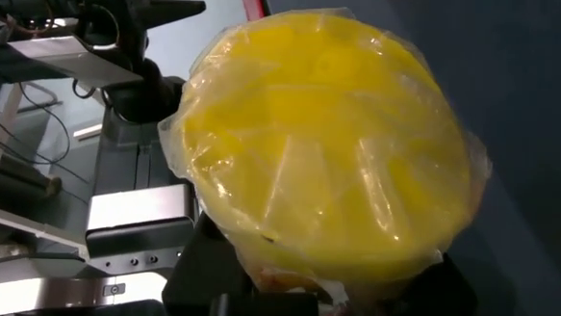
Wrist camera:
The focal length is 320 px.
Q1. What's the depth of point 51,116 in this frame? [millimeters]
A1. 1703 millimeters

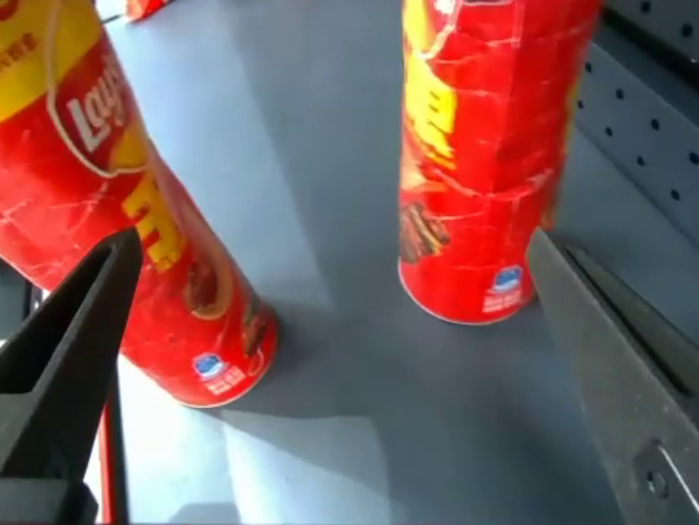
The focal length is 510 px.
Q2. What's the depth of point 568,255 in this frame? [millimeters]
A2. 112 millimeters

